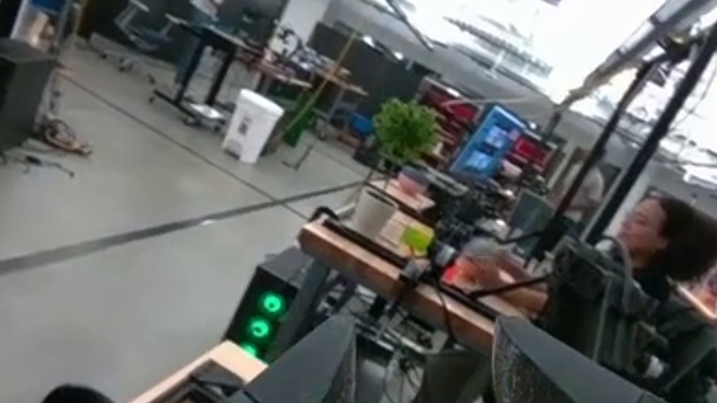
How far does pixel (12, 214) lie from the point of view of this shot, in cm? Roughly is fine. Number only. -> 291
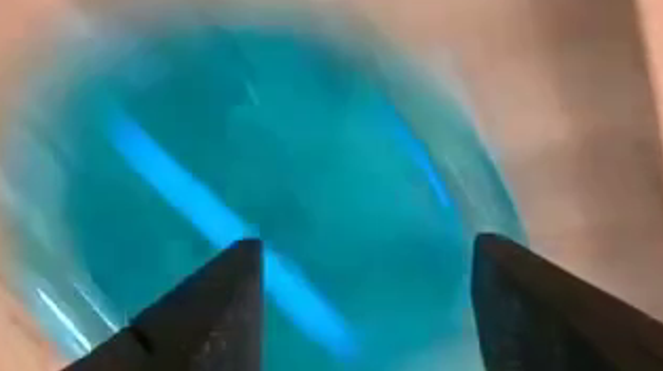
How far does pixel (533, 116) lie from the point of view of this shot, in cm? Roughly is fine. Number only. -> 17
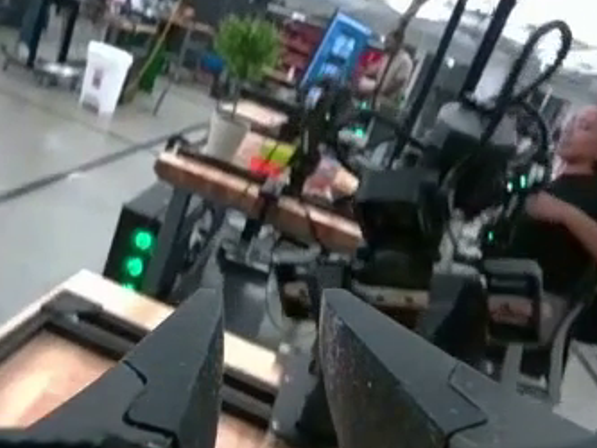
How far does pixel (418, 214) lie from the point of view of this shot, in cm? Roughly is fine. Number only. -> 40
